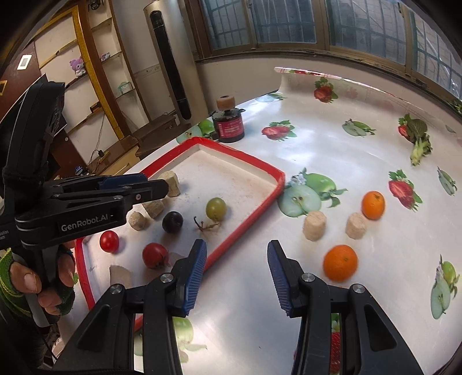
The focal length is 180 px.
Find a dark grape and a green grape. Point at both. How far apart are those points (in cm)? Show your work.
Dark grape: pixel (172, 221), depth ≈ 20.6 cm
Green grape: pixel (216, 208), depth ≈ 20.7 cm
Difference in the image plane ≈ 5.6 cm
Depth difference = 20.7 - 20.6 = 0.1 cm
Straight-line distance = sqrt(difference in the image plane^2 + depth difference^2) = sqrt(5.6^2 + 0.1^2) = 5.6 cm
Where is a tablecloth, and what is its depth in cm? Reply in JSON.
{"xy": [332, 150], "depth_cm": 27.6}
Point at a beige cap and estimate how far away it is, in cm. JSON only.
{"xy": [225, 102], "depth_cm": 28.1}
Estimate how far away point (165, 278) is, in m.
0.076
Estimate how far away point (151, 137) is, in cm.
116.4
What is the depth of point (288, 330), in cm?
12.6
